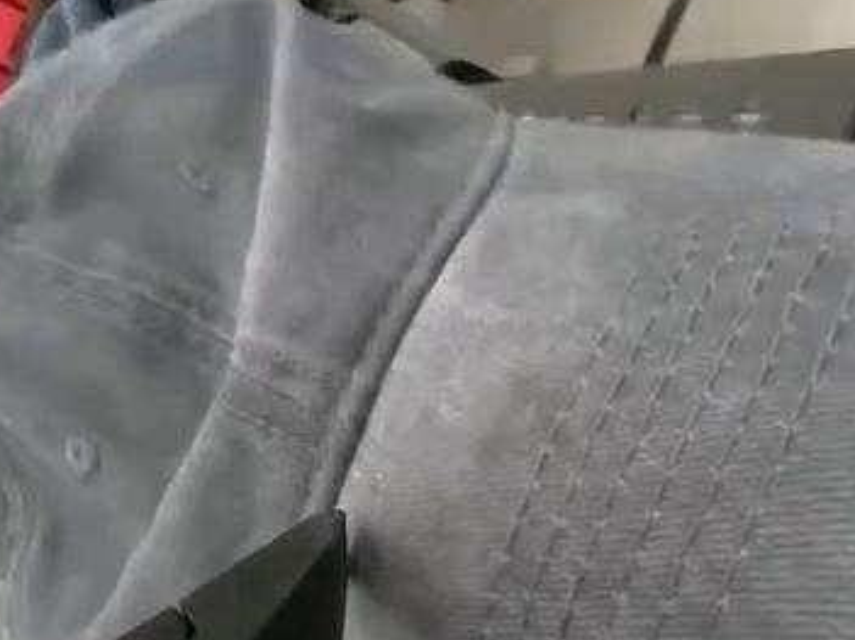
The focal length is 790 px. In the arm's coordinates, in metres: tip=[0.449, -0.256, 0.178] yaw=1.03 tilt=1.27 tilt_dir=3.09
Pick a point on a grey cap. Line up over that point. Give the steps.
Grey cap: pixel (454, 400)
Spot straight below the gripper: (509, 537)
Offset right in the picture ≈ 0.009 m (measured parallel to the ground, though from here the point appears left of the landing spot)
Offset up in the picture ≈ 0.012 m
Picture right, in the arm's axes = (cos(yaw), sin(yaw)) = (cos(1.03), sin(1.03)) = (0.515, 0.857)
Picture up, in the arm's axes = (-sin(yaw), cos(yaw)) = (-0.857, 0.515)
Move = offset right * picture right + offset up * picture up = 0.009 * (0.515, 0.857) + 0.012 * (-0.857, 0.515) = (-0.006, 0.014) m
Target = tip + move = (0.449, -0.256) + (-0.006, 0.014) = (0.443, -0.242) m
Length of the move = sqrt((-0.006)^2 + 0.014^2) = 0.015 m
Already lined up (within 0.02 m)? 0.015 < 0.02, so yes
